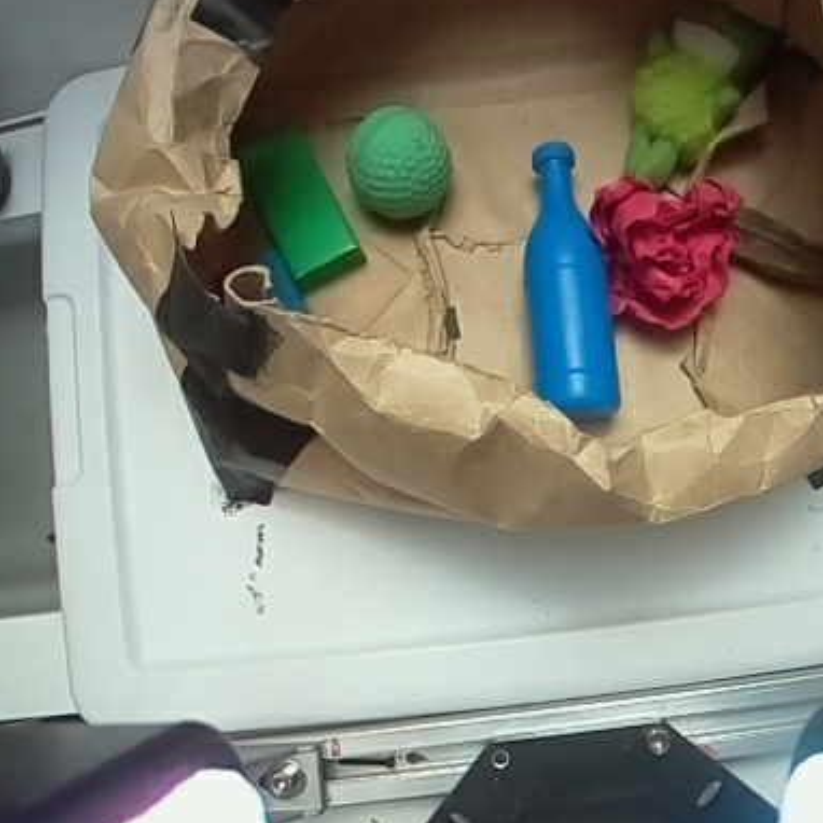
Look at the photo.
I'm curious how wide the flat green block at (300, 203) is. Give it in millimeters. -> I'd estimate 31 mm.
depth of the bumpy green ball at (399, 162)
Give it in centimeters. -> Approximately 26.8 cm.
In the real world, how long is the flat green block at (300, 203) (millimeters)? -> 67 mm or so.
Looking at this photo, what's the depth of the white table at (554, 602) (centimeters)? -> Roughly 28.2 cm.
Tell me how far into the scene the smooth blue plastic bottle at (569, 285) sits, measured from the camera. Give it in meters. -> 0.267 m from the camera.
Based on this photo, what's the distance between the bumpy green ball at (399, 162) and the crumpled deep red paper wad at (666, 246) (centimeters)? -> Straight line: 10.7 cm.
